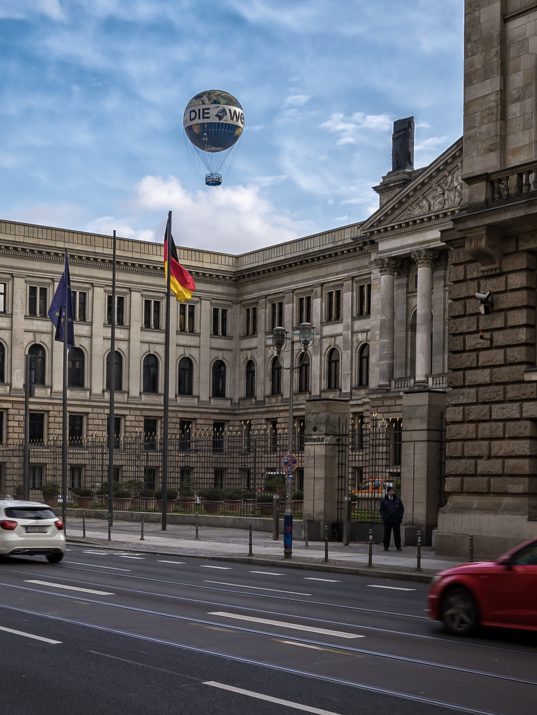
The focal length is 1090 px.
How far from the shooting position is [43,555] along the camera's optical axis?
2651 cm

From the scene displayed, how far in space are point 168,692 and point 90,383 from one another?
6791cm

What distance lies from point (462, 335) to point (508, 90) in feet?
18.9

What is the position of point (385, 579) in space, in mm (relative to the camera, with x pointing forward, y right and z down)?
(22539, 2406, 4585)

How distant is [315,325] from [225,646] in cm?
6338

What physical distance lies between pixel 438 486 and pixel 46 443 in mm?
47142

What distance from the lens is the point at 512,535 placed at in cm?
2339

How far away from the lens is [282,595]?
18315 millimetres

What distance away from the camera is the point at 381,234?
67.6 meters

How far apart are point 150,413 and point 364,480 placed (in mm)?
43995

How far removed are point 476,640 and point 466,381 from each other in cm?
1210

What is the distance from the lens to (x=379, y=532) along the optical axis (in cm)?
3169

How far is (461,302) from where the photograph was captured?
2524 centimetres

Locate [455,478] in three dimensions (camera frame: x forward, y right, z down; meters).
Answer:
(25.14, 4.29, 2.79)

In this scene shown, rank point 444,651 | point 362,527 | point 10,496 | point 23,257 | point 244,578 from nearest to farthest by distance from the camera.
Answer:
point 444,651 < point 244,578 < point 362,527 < point 10,496 < point 23,257

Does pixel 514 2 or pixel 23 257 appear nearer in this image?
pixel 514 2

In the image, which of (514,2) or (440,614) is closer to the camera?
(440,614)

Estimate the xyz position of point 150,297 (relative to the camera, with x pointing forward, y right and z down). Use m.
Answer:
(79.53, -8.63, -4.37)

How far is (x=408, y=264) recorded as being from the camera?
67.2m

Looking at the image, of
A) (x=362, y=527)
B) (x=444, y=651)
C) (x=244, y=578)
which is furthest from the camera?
(x=362, y=527)

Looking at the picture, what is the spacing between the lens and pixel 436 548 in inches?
1020

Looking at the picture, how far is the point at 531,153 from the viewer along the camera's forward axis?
24226 millimetres

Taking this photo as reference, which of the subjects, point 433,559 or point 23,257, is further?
point 23,257
